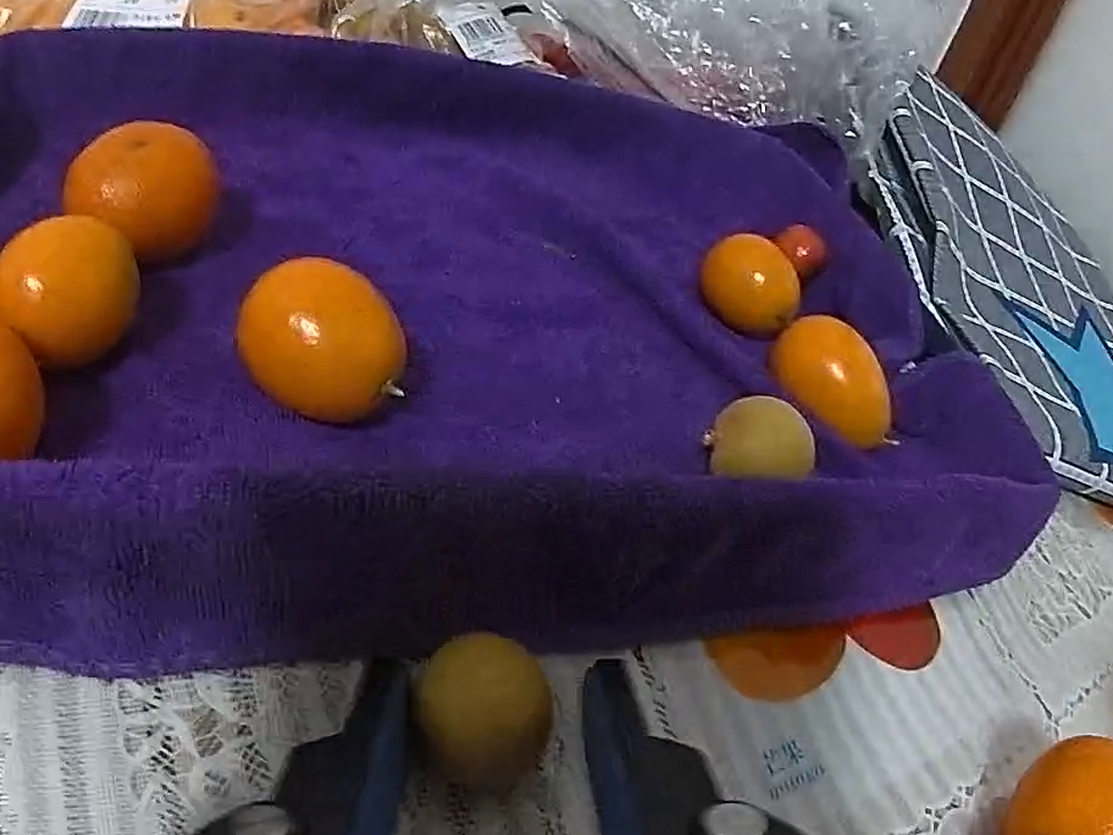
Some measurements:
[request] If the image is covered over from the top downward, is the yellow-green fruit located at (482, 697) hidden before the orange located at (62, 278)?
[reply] no
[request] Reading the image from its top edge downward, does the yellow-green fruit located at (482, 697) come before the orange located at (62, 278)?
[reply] no
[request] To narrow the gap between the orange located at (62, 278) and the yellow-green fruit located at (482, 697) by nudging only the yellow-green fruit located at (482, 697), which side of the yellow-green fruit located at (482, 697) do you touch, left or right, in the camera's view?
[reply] right
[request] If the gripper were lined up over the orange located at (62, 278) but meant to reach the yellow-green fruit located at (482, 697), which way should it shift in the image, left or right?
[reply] right
